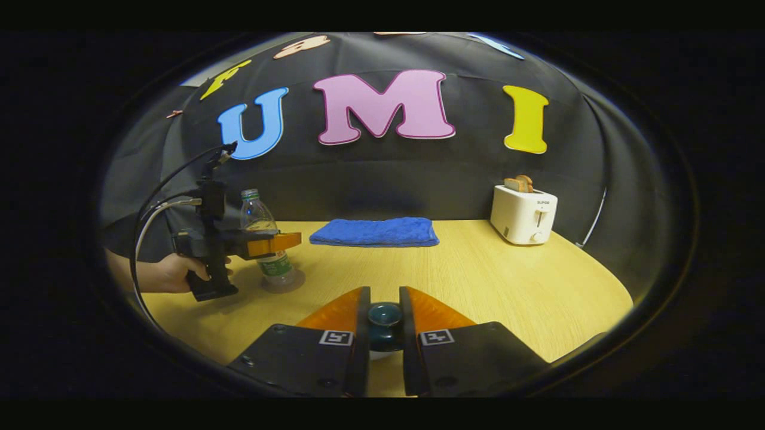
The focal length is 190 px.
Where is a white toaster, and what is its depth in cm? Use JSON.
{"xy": [522, 209], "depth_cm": 38.4}
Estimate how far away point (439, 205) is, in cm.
61.8
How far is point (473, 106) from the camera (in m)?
0.42
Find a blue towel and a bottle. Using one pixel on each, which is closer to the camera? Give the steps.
Blue towel: pixel (402, 232), depth: about 54.0 cm
Bottle: pixel (256, 217), depth: about 27.6 cm
Depths: 27.6 < 54.0
Closer to the camera: bottle
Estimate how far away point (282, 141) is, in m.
0.53
